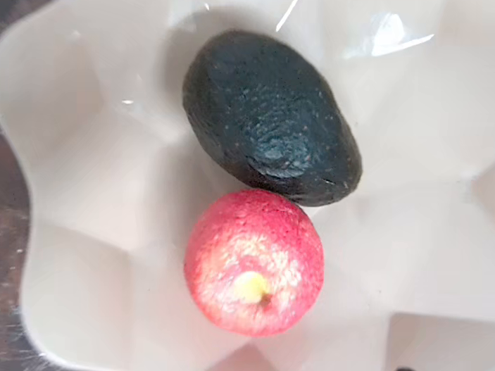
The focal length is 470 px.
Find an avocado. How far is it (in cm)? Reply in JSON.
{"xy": [271, 128], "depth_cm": 19.5}
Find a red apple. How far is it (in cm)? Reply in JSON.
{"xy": [253, 258], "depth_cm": 18.5}
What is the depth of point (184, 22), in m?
0.236
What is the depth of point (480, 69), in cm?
22.1
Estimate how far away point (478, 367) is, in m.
0.195
